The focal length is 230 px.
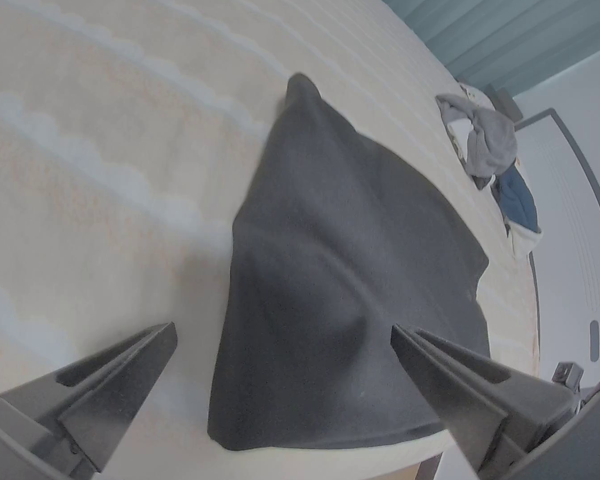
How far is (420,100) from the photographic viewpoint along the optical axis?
36.7cm

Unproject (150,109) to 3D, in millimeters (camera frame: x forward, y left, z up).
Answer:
(98, 81, 70)

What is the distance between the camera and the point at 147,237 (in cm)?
8.7

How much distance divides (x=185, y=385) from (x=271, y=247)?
0.075 m

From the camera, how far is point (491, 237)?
0.419 meters

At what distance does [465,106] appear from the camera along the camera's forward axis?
0.421 m

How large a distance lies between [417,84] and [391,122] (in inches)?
10.43

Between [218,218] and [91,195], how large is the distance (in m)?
0.060

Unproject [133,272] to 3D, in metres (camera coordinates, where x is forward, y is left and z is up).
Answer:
(0.080, 0.067, -0.014)

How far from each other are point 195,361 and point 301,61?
24.9 centimetres

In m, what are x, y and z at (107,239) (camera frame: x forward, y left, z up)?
(0.076, 0.078, -0.002)

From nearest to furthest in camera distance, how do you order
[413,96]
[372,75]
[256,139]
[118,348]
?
[118,348], [256,139], [372,75], [413,96]

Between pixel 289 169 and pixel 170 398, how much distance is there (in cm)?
12.7

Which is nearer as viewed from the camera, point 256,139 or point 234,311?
point 234,311

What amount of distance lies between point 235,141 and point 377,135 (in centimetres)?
16.3

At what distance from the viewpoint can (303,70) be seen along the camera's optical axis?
182mm

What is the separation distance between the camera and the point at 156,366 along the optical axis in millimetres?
72

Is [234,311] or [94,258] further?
[234,311]

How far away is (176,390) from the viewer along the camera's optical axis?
0.081 meters

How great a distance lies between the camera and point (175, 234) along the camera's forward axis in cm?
9.4

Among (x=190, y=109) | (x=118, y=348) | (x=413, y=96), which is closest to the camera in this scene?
(x=118, y=348)

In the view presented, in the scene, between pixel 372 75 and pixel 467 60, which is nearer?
pixel 372 75

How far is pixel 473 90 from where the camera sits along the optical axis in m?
0.915
